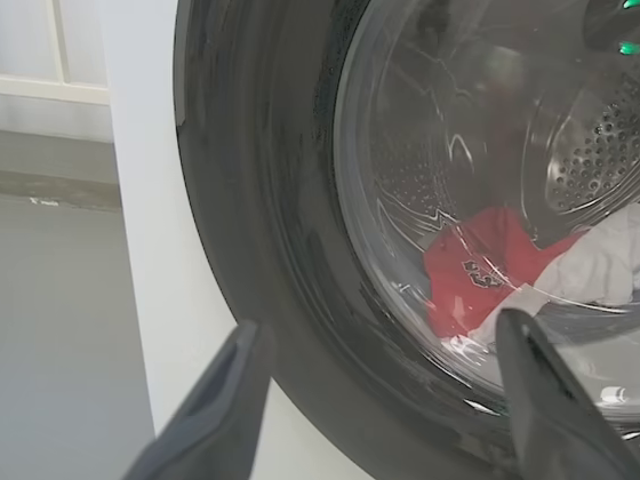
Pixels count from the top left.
**Depth reading at the door at <264, 117>?
a) 16.6 cm
b) 32.4 cm
c) 63.0 cm
d) 122.8 cm**
b

**please estimate depth for the point at <472, 414>
a) 37.6 cm
b) 62.0 cm
c) 22.7 cm**
a

**Quick check: how far is the point at <484, 437> from the door at <264, 117>?
a) 54.7 cm
b) 25.3 cm
c) 37.2 cm**
b

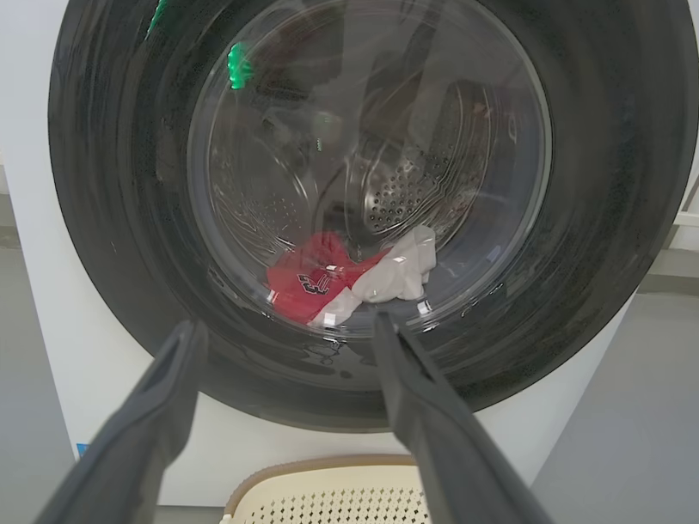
**Depth reading at the perforated drum at <398, 197>?
a) 41.8 cm
b) 65.4 cm
c) 26.7 cm**
a

**please estimate depth for the point at <493, 422>
a) 28.0 cm
b) 49.0 cm
c) 16.0 cm**
b

**Quick check: how far is the point at <223, 330> from the perforated drum at <398, 197>?
a) 20.8 cm
b) 5.3 cm
c) 41.2 cm
d) 10.5 cm**
a

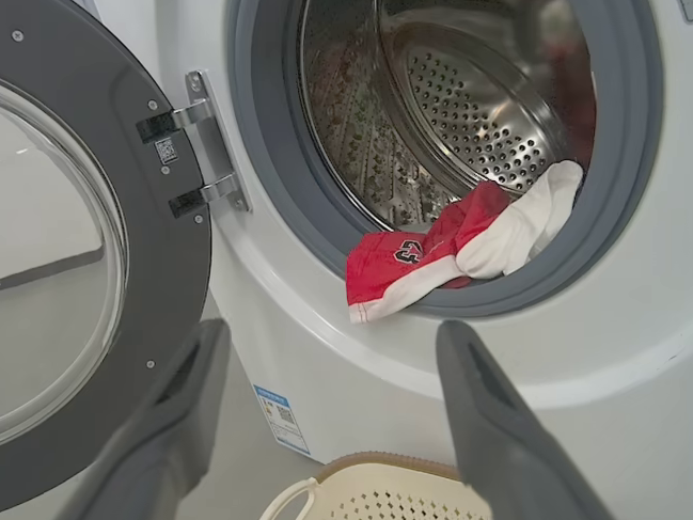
**Depth reading at the clothes at <455, 256>?
a) 43.0 cm
b) 92.6 cm**
a

**please estimate depth for the point at <122, 174>
a) 60.5 cm
b) 41.8 cm**
b

**Quick check: how far is the point at <378, 440> from the clothes at <455, 256>?
a) 22.5 cm
b) 2.4 cm
c) 10.6 cm
d) 5.0 cm**
a

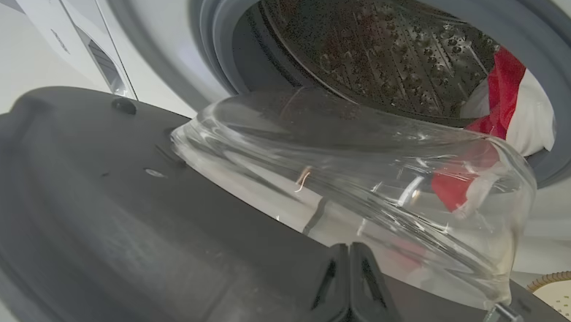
**Depth reading at the point at <558, 74>?
a) 16.1 cm
b) 30.7 cm
c) 8.4 cm
d) 58.5 cm**
a

**please estimate depth for the point at <161, 36>
a) 30.7 cm
b) 55.3 cm
c) 9.4 cm
d) 17.0 cm**
a

**Quick check: how far is the point at <558, 74> from the point at <157, 65>?
a) 53.1 cm
b) 20.1 cm
c) 12.4 cm
d) 32.7 cm**
d

